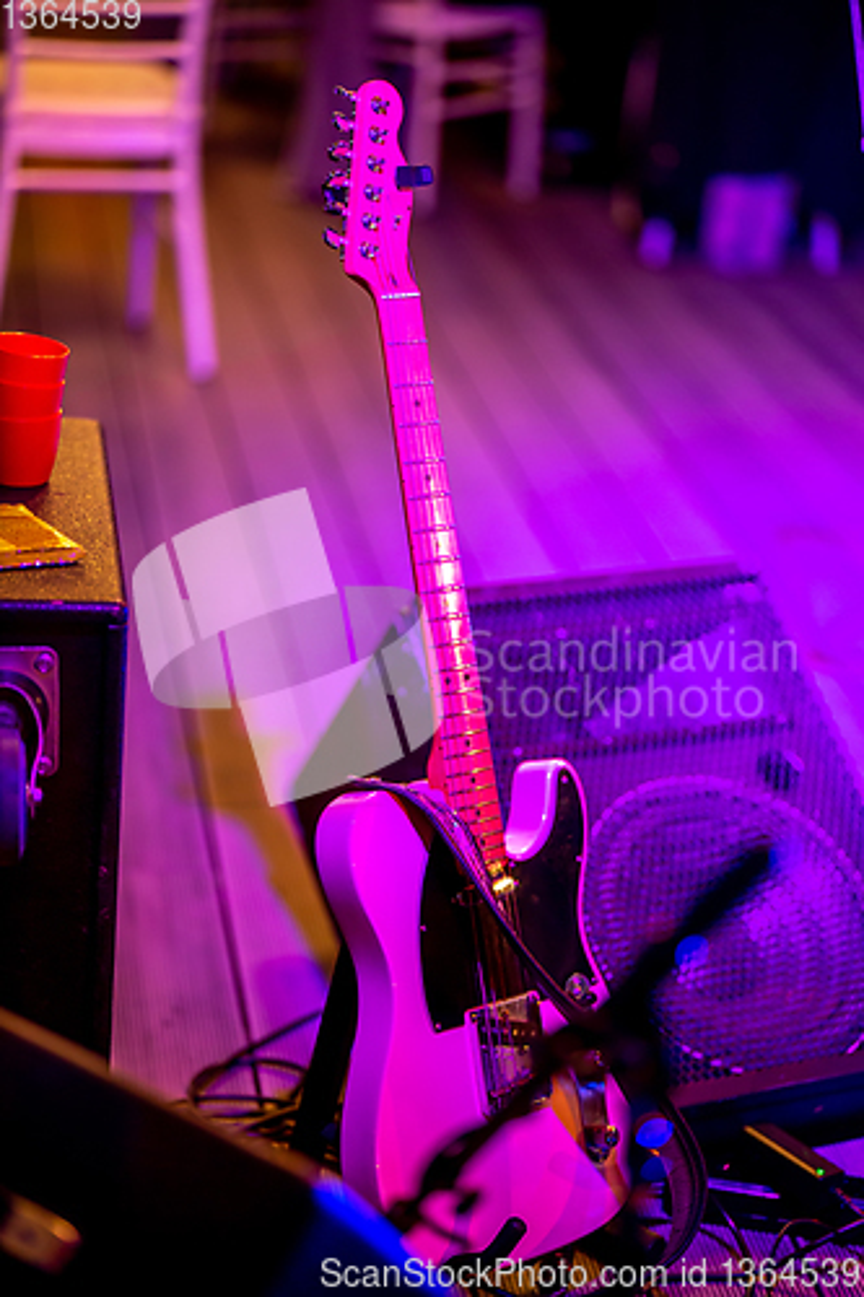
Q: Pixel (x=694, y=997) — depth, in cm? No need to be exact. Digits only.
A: 179
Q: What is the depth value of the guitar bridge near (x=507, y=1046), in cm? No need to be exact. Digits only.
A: 160
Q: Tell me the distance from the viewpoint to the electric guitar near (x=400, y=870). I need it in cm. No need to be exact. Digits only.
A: 157
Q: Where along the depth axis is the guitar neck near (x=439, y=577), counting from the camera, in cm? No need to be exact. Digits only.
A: 168
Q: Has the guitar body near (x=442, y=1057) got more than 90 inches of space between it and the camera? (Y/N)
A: N
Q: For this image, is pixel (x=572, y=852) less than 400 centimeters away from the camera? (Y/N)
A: Y
